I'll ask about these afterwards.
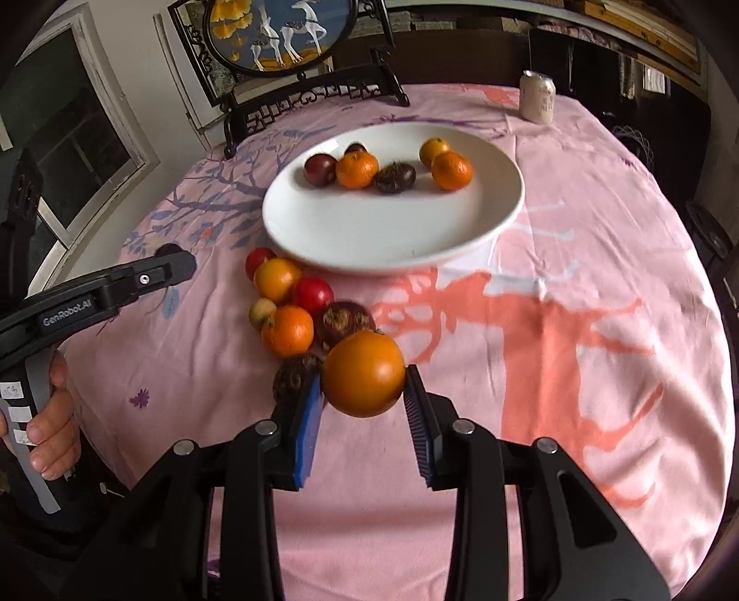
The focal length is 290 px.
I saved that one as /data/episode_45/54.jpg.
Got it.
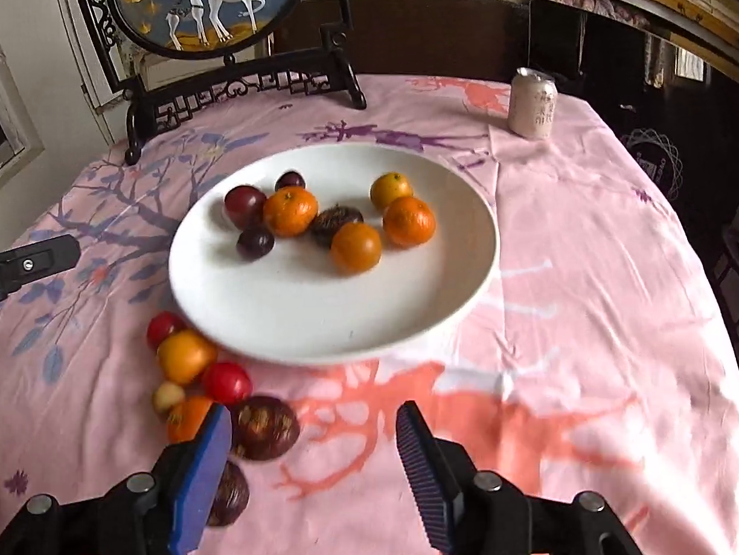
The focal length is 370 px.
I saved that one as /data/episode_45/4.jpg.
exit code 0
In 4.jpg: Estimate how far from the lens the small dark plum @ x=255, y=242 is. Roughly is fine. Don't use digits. Two hundred eighty-two millimetres.
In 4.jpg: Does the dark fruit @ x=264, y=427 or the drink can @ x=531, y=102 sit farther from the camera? The drink can.
